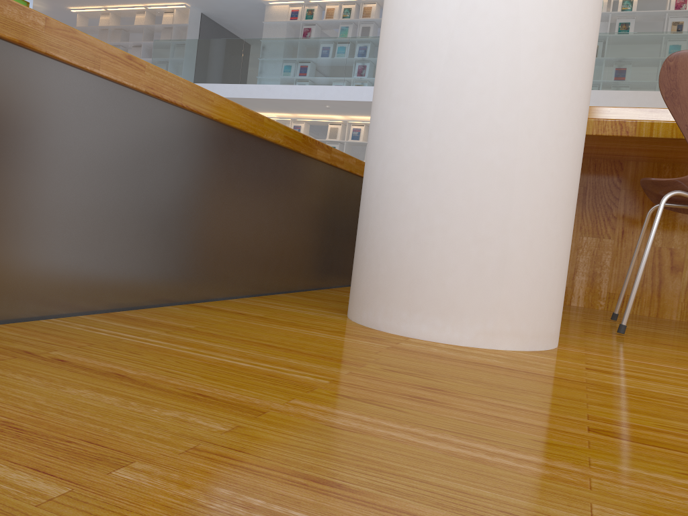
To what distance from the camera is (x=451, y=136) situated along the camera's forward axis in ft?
3.36

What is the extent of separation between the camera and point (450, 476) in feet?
1.44

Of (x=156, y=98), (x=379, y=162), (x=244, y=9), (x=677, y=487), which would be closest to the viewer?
(x=677, y=487)

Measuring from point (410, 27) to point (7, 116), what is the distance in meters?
0.68

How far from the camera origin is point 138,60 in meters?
0.95

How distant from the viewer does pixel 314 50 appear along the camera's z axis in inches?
361

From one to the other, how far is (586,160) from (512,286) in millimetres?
1406

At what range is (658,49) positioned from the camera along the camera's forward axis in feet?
24.4

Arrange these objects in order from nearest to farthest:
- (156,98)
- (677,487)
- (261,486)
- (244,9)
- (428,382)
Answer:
1. (261,486)
2. (677,487)
3. (428,382)
4. (156,98)
5. (244,9)

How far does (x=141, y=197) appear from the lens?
3.30ft

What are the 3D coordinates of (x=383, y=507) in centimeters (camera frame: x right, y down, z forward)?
(2, 16, 38)

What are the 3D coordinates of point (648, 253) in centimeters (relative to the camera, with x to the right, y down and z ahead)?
(74, -1, 146)

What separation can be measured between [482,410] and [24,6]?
74cm

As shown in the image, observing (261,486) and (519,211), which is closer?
(261,486)

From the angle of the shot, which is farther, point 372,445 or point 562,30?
point 562,30

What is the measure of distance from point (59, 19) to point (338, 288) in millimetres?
14029

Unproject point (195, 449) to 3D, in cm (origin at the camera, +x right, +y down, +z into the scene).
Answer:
(-11, 14, 43)

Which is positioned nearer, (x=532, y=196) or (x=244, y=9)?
(x=532, y=196)

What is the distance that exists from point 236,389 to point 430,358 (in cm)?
37

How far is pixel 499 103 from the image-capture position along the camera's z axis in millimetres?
1010

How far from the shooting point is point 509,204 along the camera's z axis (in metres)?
1.02

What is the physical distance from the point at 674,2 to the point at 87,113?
966 centimetres

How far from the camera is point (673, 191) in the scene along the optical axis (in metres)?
1.46
